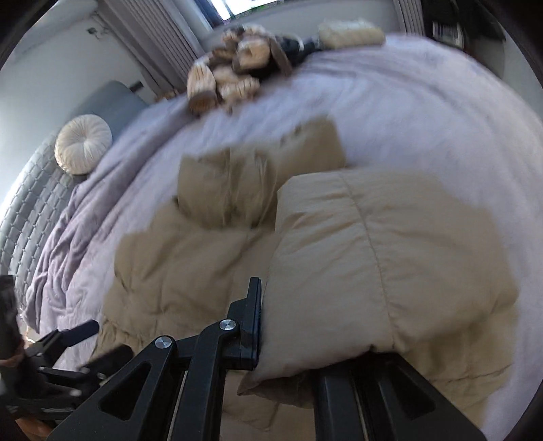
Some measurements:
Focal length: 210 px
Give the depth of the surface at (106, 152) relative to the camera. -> 84.6 centimeters.
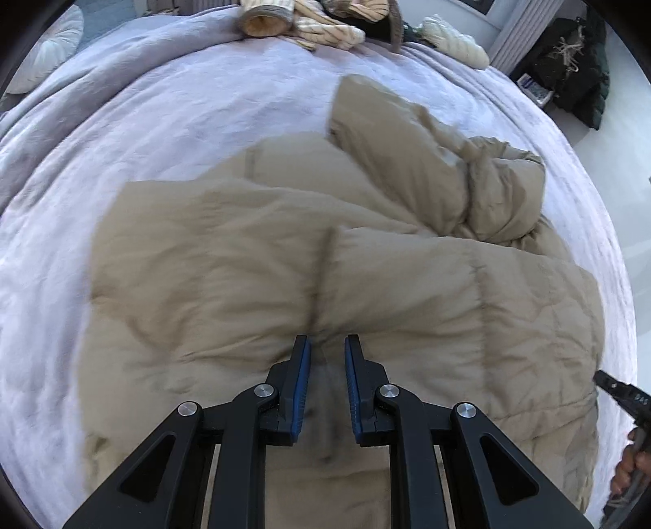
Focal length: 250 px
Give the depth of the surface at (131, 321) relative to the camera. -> 10.8 centimeters.
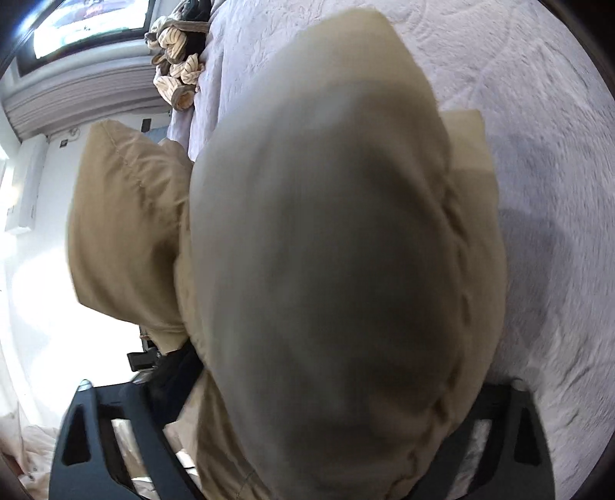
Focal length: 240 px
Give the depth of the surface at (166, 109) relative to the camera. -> 174.3 centimeters.
